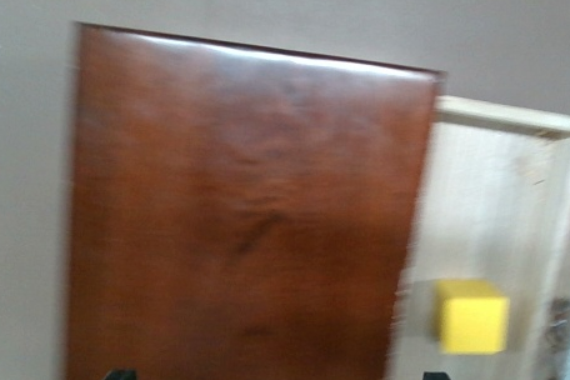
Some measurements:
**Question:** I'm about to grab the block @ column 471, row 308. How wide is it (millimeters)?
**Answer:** Close to 57 mm.

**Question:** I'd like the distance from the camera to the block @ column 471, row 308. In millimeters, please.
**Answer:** Maybe 399 mm.

